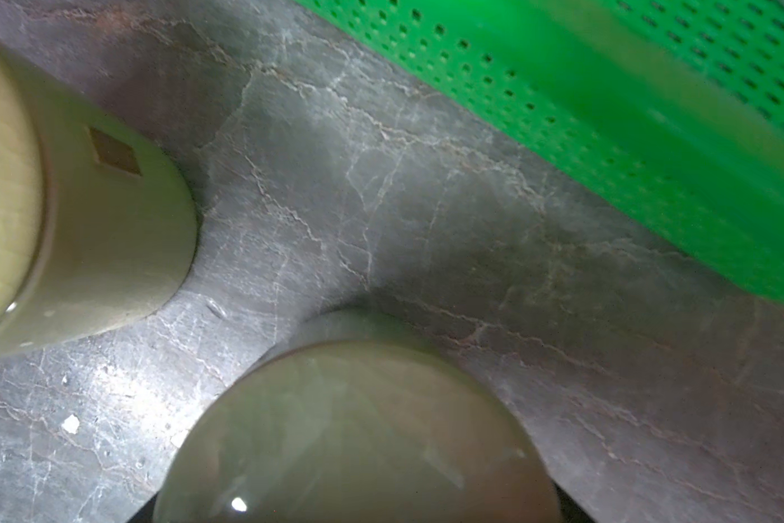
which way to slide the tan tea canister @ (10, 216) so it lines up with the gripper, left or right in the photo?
right

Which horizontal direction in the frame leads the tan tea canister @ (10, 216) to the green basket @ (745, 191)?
right

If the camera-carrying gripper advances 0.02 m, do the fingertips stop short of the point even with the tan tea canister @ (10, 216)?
no

